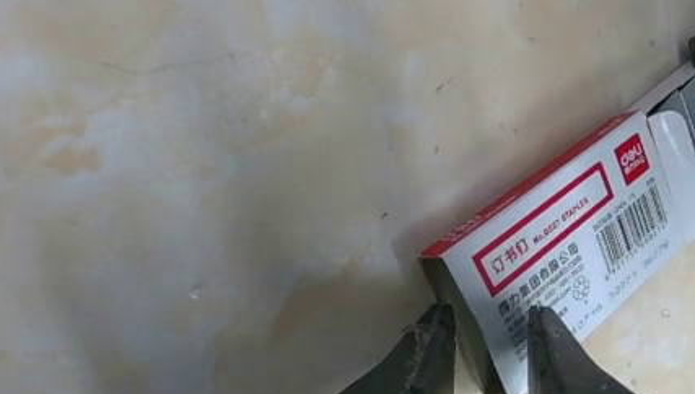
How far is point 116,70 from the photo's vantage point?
4.65 inches

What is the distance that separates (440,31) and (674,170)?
0.240 ft

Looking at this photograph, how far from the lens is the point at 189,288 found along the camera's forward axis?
0.412ft

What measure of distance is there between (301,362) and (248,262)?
2.2cm

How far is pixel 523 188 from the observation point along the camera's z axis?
15.2cm

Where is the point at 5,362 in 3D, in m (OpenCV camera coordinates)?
(-0.049, 0.025, 0.113)

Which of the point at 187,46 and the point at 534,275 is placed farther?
the point at 534,275

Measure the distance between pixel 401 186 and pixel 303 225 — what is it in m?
0.022

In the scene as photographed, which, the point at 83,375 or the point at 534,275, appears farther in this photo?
the point at 534,275

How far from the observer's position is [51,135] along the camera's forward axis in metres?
0.115

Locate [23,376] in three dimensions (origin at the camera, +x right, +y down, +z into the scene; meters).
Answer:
(-0.047, 0.027, 0.115)

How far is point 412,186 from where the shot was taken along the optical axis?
14.5 cm

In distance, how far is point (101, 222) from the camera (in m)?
0.118

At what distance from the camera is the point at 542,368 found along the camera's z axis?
108 millimetres

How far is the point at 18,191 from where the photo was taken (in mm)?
113

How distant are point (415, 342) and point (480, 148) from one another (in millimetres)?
53

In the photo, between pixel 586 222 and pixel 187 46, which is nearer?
pixel 187 46

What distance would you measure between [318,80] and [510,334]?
65 mm

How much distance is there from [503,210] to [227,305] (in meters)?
0.058

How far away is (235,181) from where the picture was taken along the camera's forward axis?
0.420 feet

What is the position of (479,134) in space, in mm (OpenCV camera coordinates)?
(29, -14, 153)
